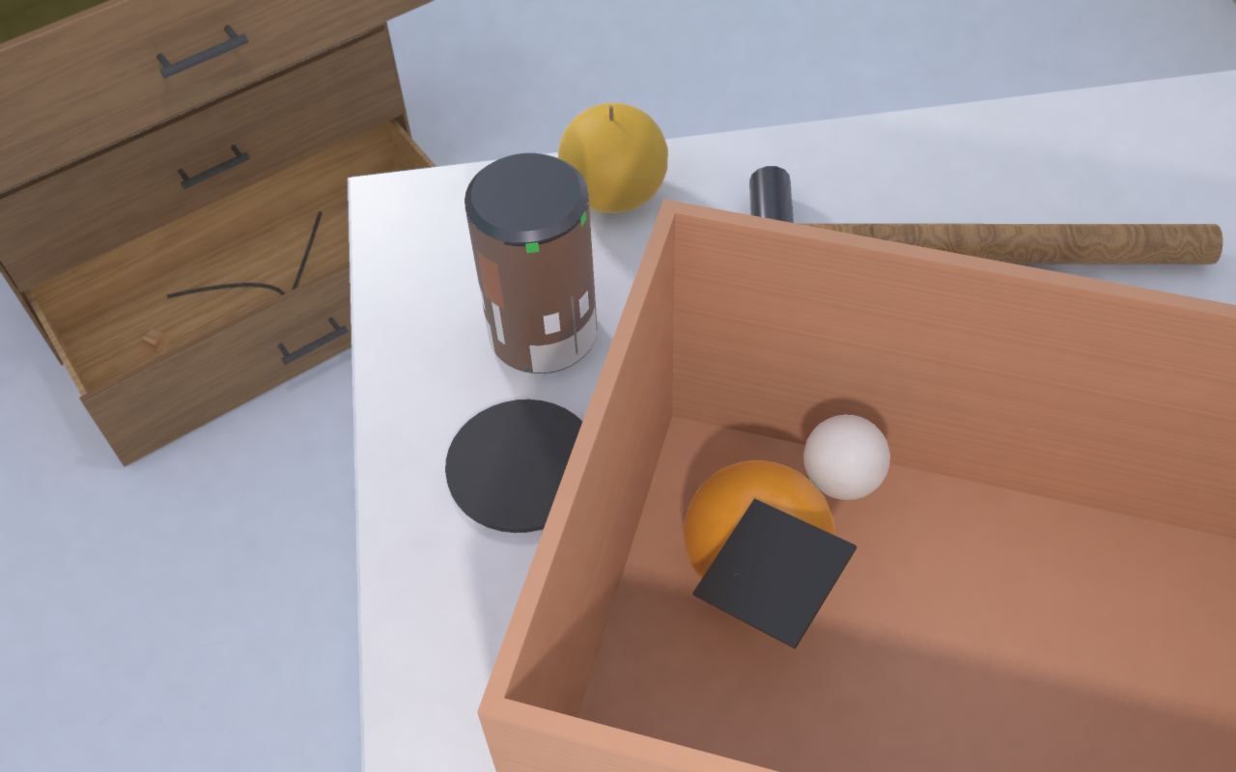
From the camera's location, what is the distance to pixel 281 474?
1.769 m

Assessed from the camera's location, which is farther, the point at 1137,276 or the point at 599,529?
the point at 1137,276

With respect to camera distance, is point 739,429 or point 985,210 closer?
point 739,429

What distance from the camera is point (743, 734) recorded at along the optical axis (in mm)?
602

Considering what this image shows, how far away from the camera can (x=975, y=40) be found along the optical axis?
2.284m

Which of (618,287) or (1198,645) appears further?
(618,287)

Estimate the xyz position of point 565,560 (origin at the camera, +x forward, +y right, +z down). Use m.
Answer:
(0.498, -0.021, 0.070)

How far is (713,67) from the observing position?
2.260 metres

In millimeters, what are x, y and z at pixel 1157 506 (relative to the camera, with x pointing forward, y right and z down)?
(654, 284, 63)

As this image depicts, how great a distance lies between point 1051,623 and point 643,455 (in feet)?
0.736

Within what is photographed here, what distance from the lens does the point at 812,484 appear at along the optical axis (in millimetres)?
613

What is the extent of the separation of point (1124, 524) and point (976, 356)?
147mm

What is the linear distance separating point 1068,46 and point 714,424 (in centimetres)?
185.1

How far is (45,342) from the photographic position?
6.312 feet

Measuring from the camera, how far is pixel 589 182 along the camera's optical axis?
772 mm

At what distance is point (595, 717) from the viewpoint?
0.610m

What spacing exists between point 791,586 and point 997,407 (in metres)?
0.154
